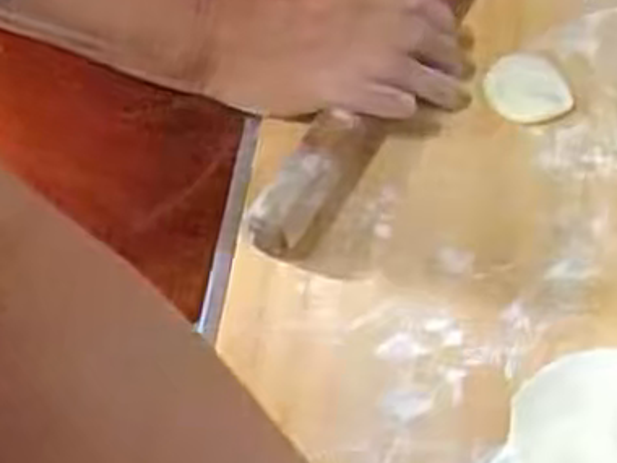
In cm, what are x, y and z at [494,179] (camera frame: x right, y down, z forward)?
(9.4, -2.6, 56.7)

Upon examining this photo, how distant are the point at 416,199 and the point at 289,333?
10.2 cm

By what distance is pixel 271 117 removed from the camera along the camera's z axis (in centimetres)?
59.5

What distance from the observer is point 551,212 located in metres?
0.551

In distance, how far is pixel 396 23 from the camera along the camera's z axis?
56.7cm

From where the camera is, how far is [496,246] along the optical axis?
0.546 meters

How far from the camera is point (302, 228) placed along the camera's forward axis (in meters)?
0.536

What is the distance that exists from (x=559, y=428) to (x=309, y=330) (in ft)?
0.390

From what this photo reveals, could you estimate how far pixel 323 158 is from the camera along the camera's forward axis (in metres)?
0.539

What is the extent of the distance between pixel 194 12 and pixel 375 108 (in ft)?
0.349

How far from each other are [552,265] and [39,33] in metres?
0.271

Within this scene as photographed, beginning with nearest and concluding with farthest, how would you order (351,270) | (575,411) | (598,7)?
1. (575,411)
2. (351,270)
3. (598,7)

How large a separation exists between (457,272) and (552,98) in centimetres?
11.5

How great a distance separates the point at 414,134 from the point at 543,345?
133 mm

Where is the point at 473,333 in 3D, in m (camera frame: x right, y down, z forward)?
(0.075, 0.047, 0.517)

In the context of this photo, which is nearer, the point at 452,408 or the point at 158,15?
the point at 452,408

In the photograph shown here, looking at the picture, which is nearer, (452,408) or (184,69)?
(452,408)

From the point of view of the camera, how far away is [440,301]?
529mm

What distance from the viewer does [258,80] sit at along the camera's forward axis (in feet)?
1.880

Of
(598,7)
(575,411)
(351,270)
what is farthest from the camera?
(598,7)

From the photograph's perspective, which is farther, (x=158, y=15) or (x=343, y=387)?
(x=158, y=15)

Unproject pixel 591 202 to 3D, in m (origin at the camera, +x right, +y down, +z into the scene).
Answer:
(0.140, -0.014, 0.553)

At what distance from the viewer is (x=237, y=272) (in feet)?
1.737
